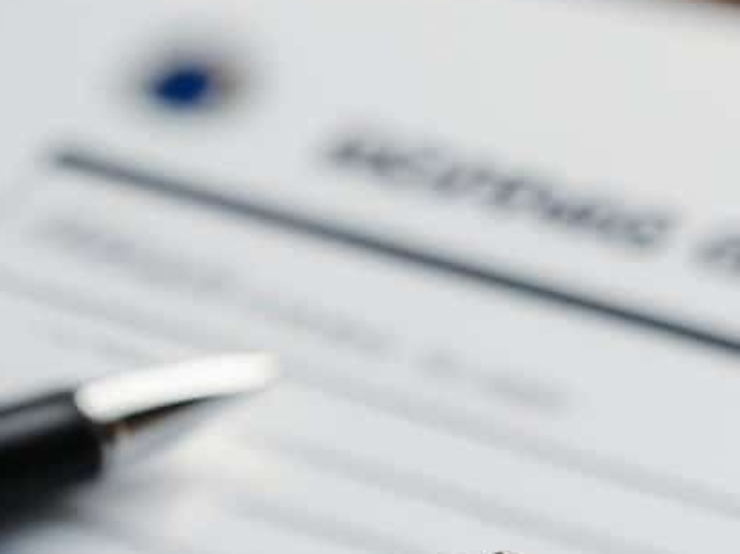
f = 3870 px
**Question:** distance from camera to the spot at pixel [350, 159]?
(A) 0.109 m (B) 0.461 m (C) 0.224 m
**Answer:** C

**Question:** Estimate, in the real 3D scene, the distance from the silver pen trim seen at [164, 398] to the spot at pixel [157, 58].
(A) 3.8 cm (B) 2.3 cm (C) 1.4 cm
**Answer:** A

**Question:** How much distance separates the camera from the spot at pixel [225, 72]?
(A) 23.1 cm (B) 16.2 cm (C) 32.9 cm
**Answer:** A

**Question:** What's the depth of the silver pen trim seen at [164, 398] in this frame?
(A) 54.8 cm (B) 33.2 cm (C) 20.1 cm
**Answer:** C

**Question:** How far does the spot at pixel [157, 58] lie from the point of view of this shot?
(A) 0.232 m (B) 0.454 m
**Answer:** A

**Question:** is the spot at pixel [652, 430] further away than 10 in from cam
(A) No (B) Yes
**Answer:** A

